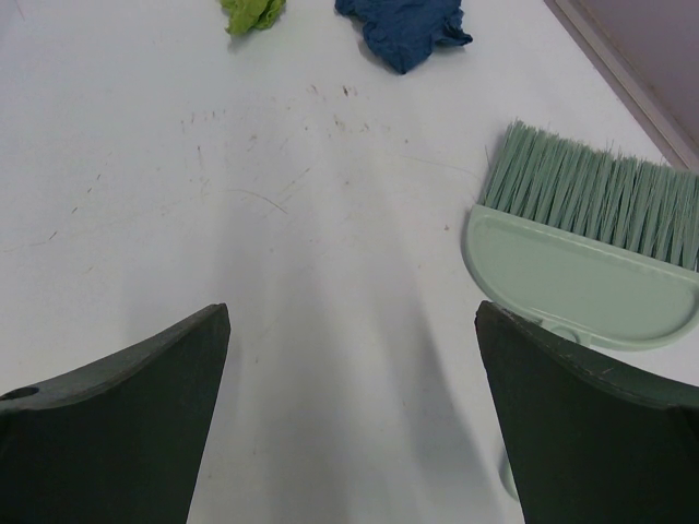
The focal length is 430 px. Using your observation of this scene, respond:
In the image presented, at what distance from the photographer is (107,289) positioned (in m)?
0.229

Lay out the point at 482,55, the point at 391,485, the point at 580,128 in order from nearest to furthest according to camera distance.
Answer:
the point at 391,485
the point at 580,128
the point at 482,55

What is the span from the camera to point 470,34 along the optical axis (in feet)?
1.029

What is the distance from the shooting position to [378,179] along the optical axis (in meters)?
0.254

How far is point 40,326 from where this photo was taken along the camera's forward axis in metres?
0.221

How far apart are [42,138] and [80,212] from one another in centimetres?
7.9

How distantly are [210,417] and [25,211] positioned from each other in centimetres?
21.6

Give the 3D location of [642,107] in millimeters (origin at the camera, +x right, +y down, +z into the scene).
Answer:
(193, -105, 283)

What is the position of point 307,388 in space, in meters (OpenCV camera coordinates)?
(-0.022, 0.057, 0.199)

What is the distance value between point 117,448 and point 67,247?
0.207 metres

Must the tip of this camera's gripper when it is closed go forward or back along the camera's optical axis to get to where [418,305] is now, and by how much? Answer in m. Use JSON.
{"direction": "forward", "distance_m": 0.066}

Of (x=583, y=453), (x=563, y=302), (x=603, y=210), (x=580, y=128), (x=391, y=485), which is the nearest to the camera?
(x=583, y=453)

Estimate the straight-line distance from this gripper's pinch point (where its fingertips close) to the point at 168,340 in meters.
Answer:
0.062

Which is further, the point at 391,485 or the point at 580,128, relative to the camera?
the point at 580,128

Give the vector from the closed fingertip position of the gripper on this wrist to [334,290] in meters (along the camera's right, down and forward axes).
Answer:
(-0.009, -0.003, 0.072)

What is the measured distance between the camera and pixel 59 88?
1.021 feet

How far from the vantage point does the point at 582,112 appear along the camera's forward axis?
0.887 ft

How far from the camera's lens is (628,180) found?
0.237 meters

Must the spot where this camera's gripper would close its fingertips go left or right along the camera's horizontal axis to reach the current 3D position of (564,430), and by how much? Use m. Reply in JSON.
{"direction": "right", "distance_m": 0.045}

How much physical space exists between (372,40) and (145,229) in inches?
7.94

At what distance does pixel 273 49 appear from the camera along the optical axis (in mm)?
318

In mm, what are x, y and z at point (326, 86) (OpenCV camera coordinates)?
(-20, -123, 295)

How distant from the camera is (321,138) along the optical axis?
0.894ft

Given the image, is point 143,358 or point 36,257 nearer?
point 143,358

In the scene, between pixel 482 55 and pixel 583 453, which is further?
pixel 482 55

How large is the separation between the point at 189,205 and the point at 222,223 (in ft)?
0.084

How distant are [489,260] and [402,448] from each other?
104 millimetres
